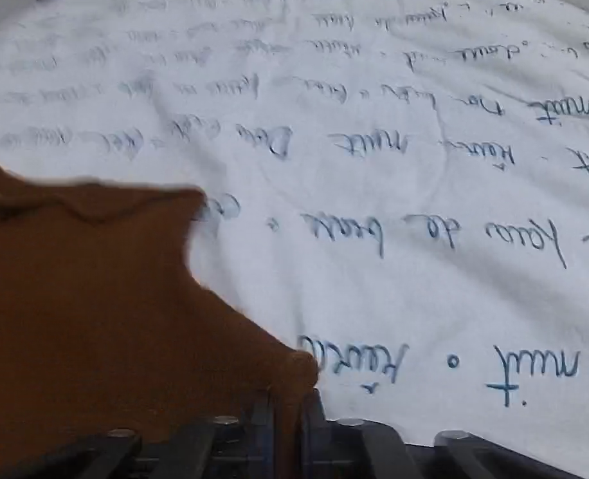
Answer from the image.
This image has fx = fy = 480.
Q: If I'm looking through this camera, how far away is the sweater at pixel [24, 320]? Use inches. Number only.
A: 7.2
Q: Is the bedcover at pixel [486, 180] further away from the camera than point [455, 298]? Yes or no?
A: yes
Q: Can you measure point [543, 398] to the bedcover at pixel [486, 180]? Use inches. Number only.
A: 4.5
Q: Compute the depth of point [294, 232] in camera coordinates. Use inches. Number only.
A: 8.4
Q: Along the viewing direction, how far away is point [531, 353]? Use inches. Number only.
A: 6.1
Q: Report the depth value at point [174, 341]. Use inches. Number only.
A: 6.4
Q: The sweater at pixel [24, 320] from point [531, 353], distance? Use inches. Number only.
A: 8.1
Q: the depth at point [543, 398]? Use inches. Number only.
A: 5.6
